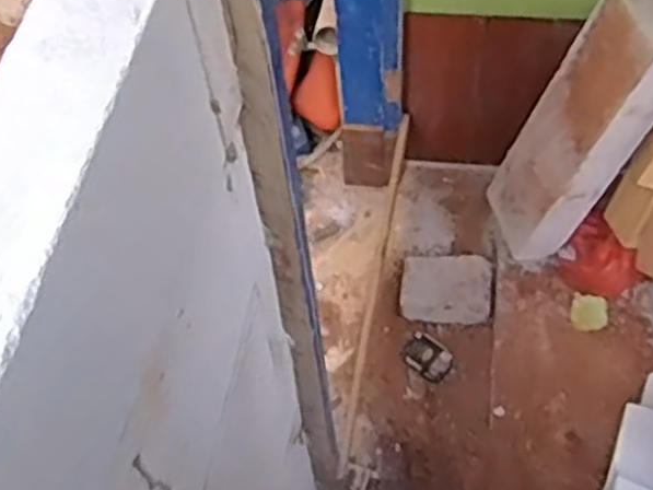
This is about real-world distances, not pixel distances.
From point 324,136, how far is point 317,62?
24.0 centimetres

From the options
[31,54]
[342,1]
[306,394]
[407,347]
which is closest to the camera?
[31,54]

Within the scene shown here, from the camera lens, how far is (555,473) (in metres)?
1.657

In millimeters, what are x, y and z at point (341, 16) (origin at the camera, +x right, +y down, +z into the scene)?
(32, -476, 1735)

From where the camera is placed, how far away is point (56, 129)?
427 mm

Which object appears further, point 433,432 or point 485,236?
point 485,236

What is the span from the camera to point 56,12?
1.572 feet

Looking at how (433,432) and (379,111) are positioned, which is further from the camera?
(379,111)

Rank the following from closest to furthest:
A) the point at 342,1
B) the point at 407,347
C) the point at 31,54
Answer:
the point at 31,54, the point at 342,1, the point at 407,347

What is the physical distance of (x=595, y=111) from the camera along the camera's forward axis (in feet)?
5.363

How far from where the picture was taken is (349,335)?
6.518 ft

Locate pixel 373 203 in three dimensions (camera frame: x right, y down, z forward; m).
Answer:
(0.120, -0.105, 2.143)

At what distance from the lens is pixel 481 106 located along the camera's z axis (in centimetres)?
199.1

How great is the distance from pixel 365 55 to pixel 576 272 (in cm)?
65.7

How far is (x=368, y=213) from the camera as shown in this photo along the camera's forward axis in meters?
2.139

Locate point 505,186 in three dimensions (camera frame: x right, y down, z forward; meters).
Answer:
(0.407, -0.133, 1.904)

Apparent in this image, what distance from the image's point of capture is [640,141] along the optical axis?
1575mm

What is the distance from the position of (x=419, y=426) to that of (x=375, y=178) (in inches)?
25.90

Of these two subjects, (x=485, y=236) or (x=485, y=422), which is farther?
(x=485, y=236)

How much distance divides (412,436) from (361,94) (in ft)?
2.542

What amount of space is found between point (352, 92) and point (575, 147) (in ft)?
1.716

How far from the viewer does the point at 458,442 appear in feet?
5.815

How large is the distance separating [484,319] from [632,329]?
1.021ft
